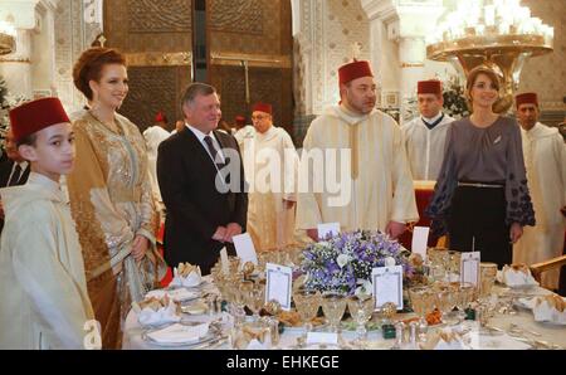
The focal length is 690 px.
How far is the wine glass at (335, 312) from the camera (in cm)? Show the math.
Edge pixels: (333, 294), (333, 331)
True size ≈ 13.3 cm
Size in the image = 331 - 294 = 37 px
Distance = focal length · true size / size in the image = 690 · 13.3 / 37 = 248.0 cm
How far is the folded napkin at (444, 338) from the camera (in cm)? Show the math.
Edge pixels: (422, 344), (465, 344)
True size ≈ 13.4 cm
Size in the image = 465 - 422 = 43 px
Distance = focal length · true size / size in the image = 690 · 13.4 / 43 = 215.0 cm
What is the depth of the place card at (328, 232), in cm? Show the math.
Edge pixels: (317, 230), (340, 230)
True size ≈ 10.3 cm
Size in the image = 340 - 317 = 23 px
Distance = focal length · true size / size in the image = 690 · 10.3 / 23 = 309.0 cm
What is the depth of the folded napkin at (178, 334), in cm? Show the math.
Edge pixels: (146, 334), (207, 333)
True size ≈ 21.7 cm
Size in the image = √((207 - 146)² + (334 - 333)²) = 61 px
Distance = focal length · true size / size in the image = 690 · 21.7 / 61 = 245.5 cm
